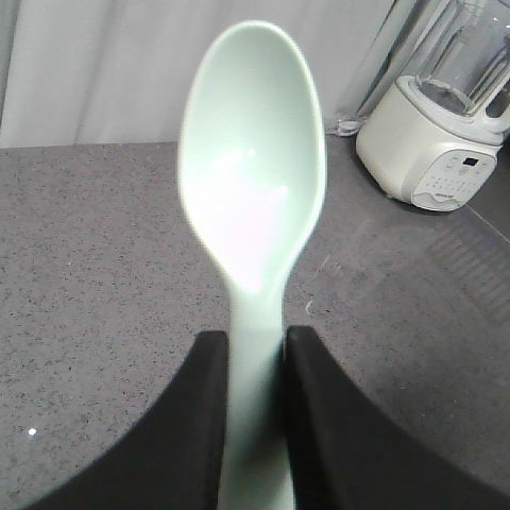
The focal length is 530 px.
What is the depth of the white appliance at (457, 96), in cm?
91.5
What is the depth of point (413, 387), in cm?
64.0
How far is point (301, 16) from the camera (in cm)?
80.6
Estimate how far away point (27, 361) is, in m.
0.474
